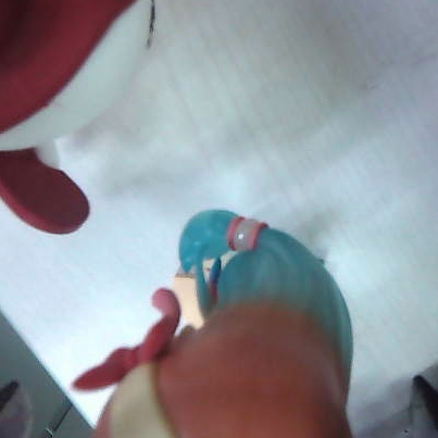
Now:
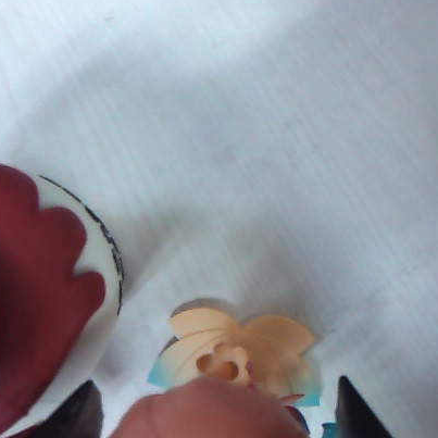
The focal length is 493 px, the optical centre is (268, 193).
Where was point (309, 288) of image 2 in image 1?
[350, 41]
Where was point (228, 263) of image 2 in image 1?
[261, 12]
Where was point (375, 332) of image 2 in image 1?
[420, 88]
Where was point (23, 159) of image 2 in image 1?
out of view
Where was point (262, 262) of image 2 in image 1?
[299, 11]
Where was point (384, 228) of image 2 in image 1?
out of view
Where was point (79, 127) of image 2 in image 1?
out of view
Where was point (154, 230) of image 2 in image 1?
out of view
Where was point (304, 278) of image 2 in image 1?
[346, 30]
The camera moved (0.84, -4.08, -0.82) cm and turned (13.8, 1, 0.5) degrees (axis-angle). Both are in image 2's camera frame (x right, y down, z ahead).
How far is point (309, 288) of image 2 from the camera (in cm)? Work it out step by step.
Same point in image 1: (350, 41)
Lens distortion: small
Without the rotation = (350, 41) rotated by (-13.8, -1, -0.5) degrees = (337, 164)
Shift in y = 164 - 288 = -124 px
Pixels from centre = 164 - 193 = -29 px
Depth = (focal length * move down - pixels from centre * move ahead) / shift = (493 * (-4.08) - (-29) * (-0.82)) / (-124) = (-2011.44 - 23.78) / (-124) = -2035.22 / (-124) = 16.4 cm
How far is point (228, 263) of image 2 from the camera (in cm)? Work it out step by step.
Same point in image 1: (261, 12)
Lens distortion: small
Without the rotation = (261, 12) rotated by (-13.8, -1, -0.5) degrees = (252, 138)
Shift in y = 138 - 263 = -125 px
Pixels from centre = 138 - 193 = -55 px
Depth = (focal length * move down - pixels from centre * move ahead) / shift = (493 * (-4.08) - (-55) * (-0.82)) / (-125) = (-2011.44 - 45.1) / (-125) = -2056.54 / (-125) = 16.5 cm
